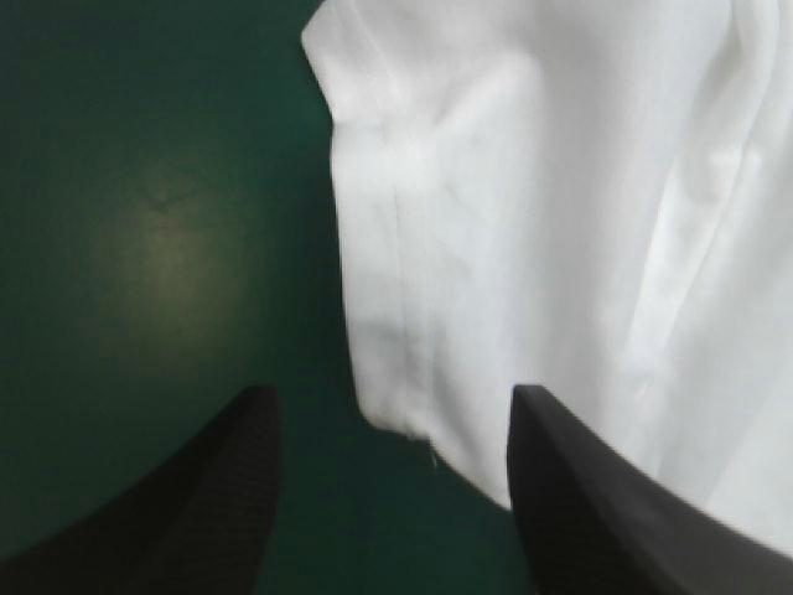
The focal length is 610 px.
1. How long is a straight line from the fingertips to the white T-shirt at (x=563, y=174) in inches?
Roughly 3.7 in
